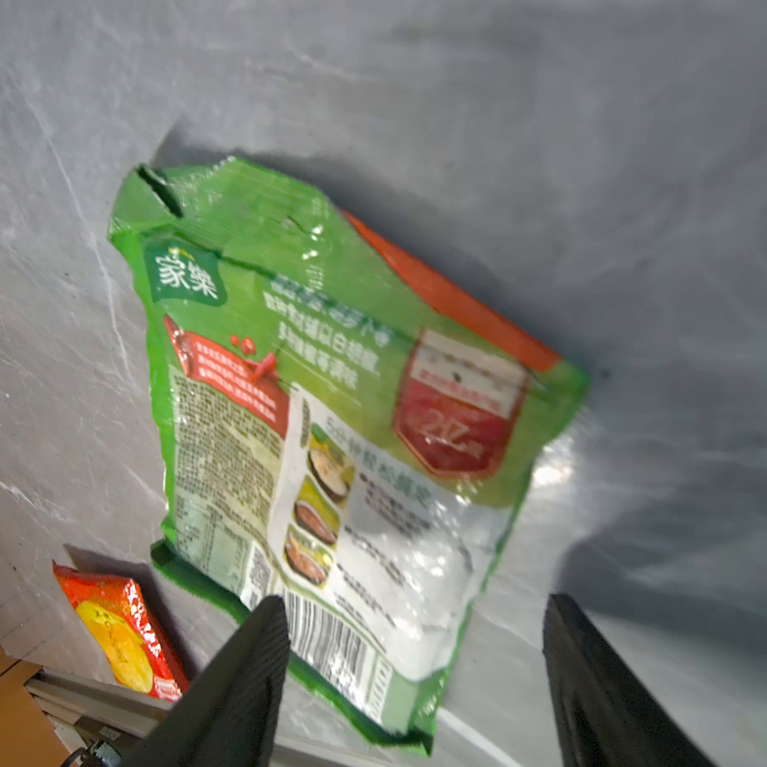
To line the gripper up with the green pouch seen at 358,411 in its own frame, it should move 0.014 m left and 0.037 m up.
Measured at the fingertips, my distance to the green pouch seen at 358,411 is 0.045 m.
